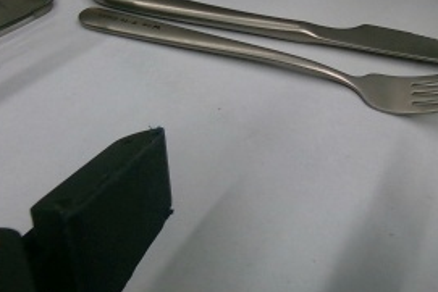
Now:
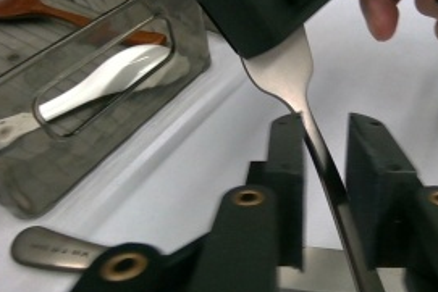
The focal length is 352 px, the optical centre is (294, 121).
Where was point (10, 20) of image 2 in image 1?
out of view
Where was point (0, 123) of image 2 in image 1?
out of view
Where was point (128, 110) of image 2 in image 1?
out of view
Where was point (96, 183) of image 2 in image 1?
out of view
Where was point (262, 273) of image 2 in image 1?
on the gripper
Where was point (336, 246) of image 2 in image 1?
hidden
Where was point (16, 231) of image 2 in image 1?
out of view
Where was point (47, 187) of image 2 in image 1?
out of view
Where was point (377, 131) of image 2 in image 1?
on the gripper
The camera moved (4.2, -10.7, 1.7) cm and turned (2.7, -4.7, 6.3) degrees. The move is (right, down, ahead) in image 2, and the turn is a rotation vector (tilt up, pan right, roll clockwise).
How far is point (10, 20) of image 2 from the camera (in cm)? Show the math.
In image 1: out of view, so can't triangulate
Depth ≈ 29.0 cm
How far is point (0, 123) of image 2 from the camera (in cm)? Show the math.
In image 1: out of view, so can't triangulate
Depth ≈ 14.3 cm
